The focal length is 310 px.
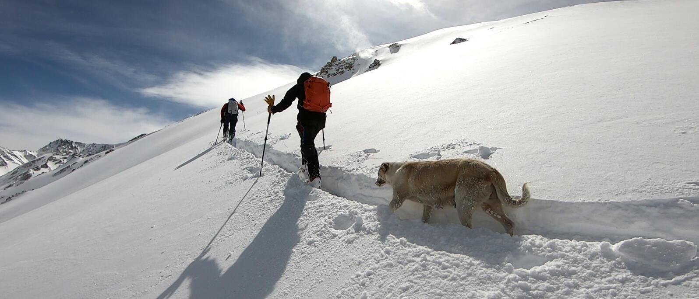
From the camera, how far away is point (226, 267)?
3.89 meters

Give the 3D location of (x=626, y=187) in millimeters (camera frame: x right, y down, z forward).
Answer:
(2636, 360, 2980)

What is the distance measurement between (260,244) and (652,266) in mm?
3961

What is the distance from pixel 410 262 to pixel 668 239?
6.90 feet

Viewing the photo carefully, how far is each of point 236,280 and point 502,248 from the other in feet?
9.40

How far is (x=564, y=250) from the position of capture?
2684mm

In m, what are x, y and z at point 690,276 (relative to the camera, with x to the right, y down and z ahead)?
(2.36, 0.88, 2.17)

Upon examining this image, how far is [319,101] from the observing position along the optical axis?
19.0 feet

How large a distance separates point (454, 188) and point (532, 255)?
109 cm

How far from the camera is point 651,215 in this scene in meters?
2.69

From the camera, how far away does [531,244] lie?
284 cm

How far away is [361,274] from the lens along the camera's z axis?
3053 millimetres

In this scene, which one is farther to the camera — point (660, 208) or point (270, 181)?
point (270, 181)

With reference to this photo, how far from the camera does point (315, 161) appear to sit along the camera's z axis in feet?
18.6

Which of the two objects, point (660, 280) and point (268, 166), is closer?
point (660, 280)

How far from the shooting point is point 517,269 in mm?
2596

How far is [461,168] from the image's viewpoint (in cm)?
359

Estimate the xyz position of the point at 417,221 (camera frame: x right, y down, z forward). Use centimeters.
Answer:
(82, 87, 377)

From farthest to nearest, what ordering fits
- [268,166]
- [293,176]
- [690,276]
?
[268,166]
[293,176]
[690,276]

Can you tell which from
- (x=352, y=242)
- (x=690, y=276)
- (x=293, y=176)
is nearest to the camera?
(x=690, y=276)

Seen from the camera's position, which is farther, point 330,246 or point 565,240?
point 330,246

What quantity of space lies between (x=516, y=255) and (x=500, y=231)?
0.75 m

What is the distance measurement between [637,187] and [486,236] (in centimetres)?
142
